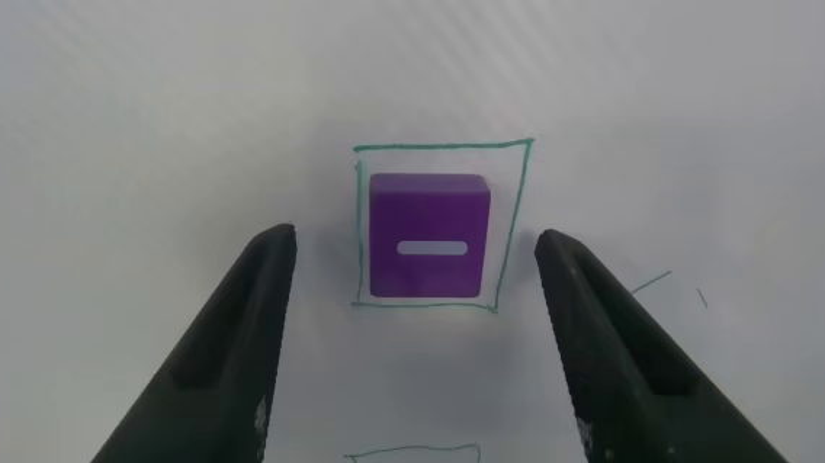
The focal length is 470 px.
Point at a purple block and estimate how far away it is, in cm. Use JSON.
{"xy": [429, 208], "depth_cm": 11.2}
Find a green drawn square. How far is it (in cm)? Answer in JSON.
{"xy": [525, 142], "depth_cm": 12.2}
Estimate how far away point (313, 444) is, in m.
0.173
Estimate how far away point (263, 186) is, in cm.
12.8
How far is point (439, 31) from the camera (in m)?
0.111
